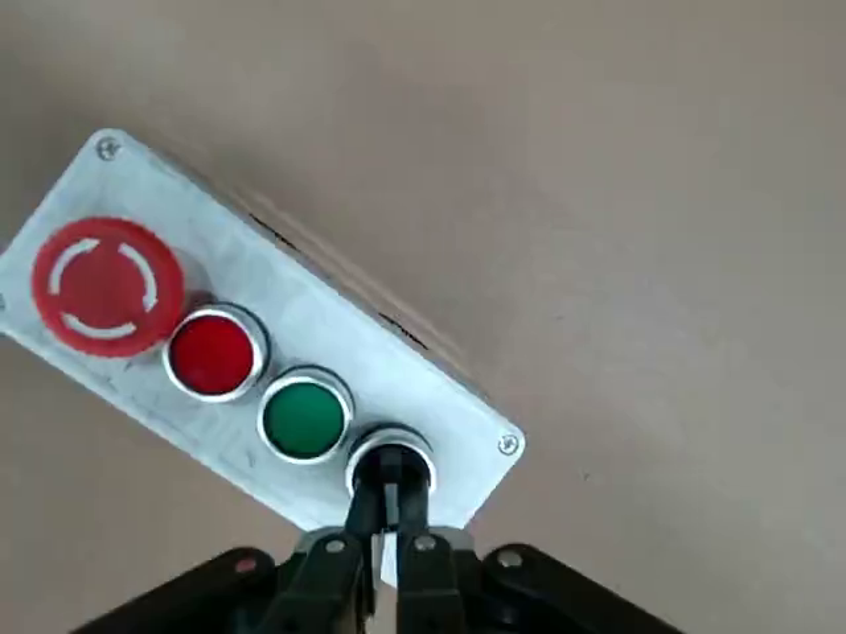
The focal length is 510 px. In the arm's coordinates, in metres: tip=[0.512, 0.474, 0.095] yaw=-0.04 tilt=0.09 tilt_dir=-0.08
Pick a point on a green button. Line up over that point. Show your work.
Green button: pixel (304, 415)
Spot straight below the gripper: (391, 415)
Offset right in the image ≈ -0.027 m
Offset up in the image ≈ 0.026 m
Image right, in the arm's axes = (cos(yaw), sin(yaw)) = (cos(-0.04), sin(-0.04)) = (0.999, -0.040)
Image up, in the arm's axes = (-sin(yaw), cos(yaw)) = (0.040, 0.999)
Move = offset right × image right + offset up × image up = -0.027 × (0.999, -0.040) + 0.026 × (0.040, 0.999) = (-0.026, 0.027) m
Target = tip + move = (0.512, 0.474) + (-0.026, 0.027) = (0.486, 0.501) m
Distance to move = √((-0.026)² + 0.027²) = 0.037 m
Lined up before the move (within 0.02 m)? 0.037 ≥ 0.02, so no
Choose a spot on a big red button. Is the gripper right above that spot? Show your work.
Big red button: pixel (107, 280)
Spot straight below the gripper: (391, 415)
Offset right in the image ≈ -0.077 m
Offset up in the image ≈ 0.067 m
Image right, in the arm's axes = (cos(yaw), sin(yaw)) = (cos(-0.04), sin(-0.04)) = (0.999, -0.040)
Image up, in the arm's axes = (-sin(yaw), cos(yaw)) = (0.040, 0.999)
Move = offset right × image right + offset up × image up = -0.077 × (0.999, -0.040) + 0.067 × (0.040, 0.999) = (-0.074, 0.070) m
Target = tip + move = (0.512, 0.474) + (-0.074, 0.070) = (0.438, 0.544) m
Distance to move = √((-0.074)² + 0.070²) = 0.102 m
Lined up (within 0.02 m)? 0.102 ≥ 0.02, so no
